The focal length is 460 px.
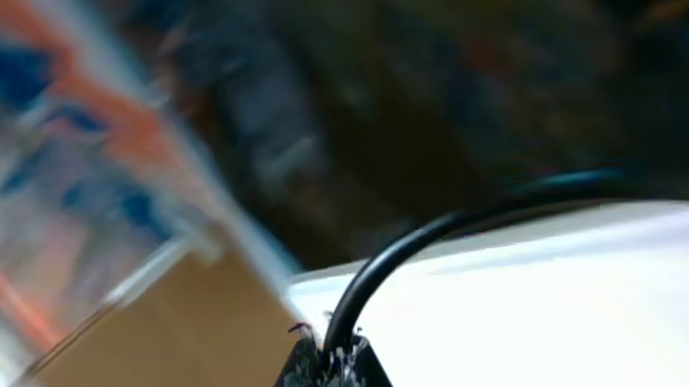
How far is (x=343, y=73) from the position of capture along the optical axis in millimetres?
1374

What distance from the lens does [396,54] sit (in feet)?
4.92

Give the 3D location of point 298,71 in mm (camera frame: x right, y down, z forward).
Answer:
(-130, -340, 1291)

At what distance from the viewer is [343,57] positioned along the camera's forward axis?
4.553 feet

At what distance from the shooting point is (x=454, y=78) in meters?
1.57

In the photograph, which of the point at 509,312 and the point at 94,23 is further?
the point at 94,23

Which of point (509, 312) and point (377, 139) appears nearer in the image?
point (509, 312)

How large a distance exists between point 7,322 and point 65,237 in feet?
0.60

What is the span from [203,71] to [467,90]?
88.5cm

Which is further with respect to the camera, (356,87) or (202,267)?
(356,87)

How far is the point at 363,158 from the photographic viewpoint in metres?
1.27

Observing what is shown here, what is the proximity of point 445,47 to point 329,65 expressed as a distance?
0.45 metres

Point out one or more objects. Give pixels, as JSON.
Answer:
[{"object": "curved black cable", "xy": [441, 234]}]

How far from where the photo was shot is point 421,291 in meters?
0.75

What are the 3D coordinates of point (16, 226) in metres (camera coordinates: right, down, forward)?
(-0.639, 0.063, 0.857)

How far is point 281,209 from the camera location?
1141 mm

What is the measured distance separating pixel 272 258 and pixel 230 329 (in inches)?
7.63

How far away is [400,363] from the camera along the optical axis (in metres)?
0.94
